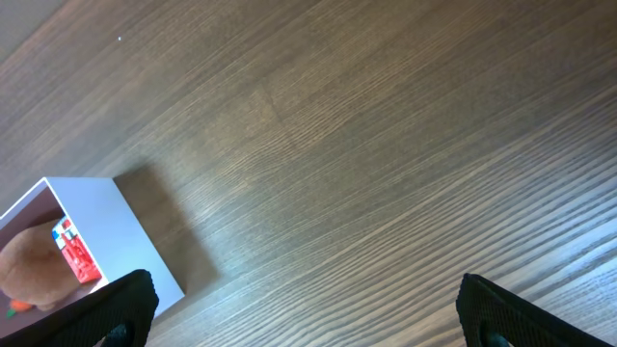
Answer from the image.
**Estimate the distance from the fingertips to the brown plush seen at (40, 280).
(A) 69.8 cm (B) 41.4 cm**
B

